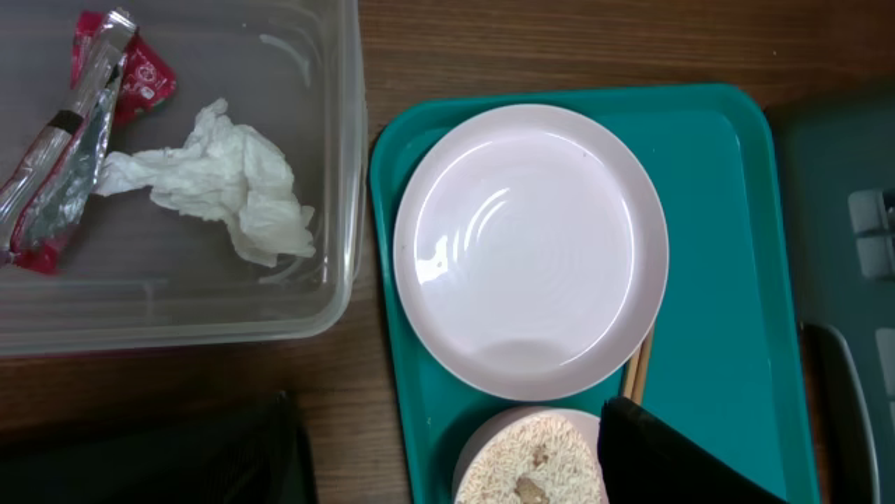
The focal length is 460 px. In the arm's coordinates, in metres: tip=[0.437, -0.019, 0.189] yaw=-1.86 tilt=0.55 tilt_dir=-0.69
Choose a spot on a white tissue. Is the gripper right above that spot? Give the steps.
White tissue: at (218, 179)
Where the gripper would land: (373, 321)
Offset right in the image ≈ -0.082 m
Offset up in the image ≈ 0.076 m
Image right, in the arm's axes = (cos(yaw), sin(yaw)) = (cos(-1.86), sin(-1.86)) = (-0.285, -0.958)
Image up, in the arm's axes = (-sin(yaw), cos(yaw)) = (0.958, -0.285)
Move = offset right · image right + offset up · image up = -0.082 · (-0.285, -0.958) + 0.076 · (0.958, -0.285) = (0.096, 0.057) m
Target = tip + move = (0.437, -0.019) + (0.096, 0.057) = (0.533, 0.038) m
Distance to move = √(0.096² + 0.057²) = 0.112 m
Lined up (within 0.02 m)? 0.112 ≥ 0.02, so no
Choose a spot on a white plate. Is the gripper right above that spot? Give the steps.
White plate: at (533, 235)
Where the gripper would land: (373, 321)
Offset right in the image ≈ 0.103 m
Offset up in the image ≈ 0.057 m
Image right, in the arm's axes = (cos(yaw), sin(yaw)) = (cos(-1.86), sin(-1.86)) = (-0.285, -0.958)
Image up, in the arm's axes = (-sin(yaw), cos(yaw)) = (0.958, -0.285)
Move = offset right · image right + offset up · image up = 0.103 · (-0.285, -0.958) + 0.057 · (0.958, -0.285) = (0.025, -0.115) m
Target = tip + move = (0.437, -0.019) + (0.025, -0.115) = (0.462, -0.134) m
Distance to move = √(0.025² + (-0.115)²) = 0.118 m
Lined up (within 0.02 m)? 0.118 ≥ 0.02, so no
